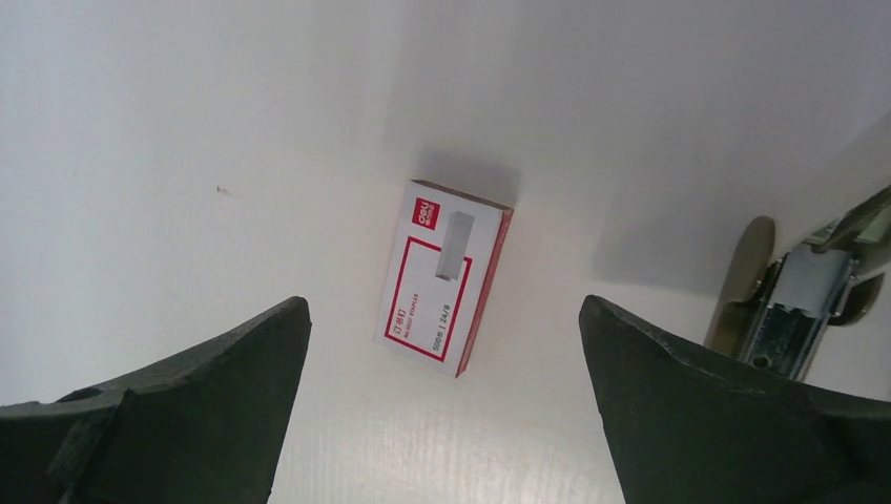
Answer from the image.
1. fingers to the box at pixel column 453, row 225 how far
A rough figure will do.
30mm.
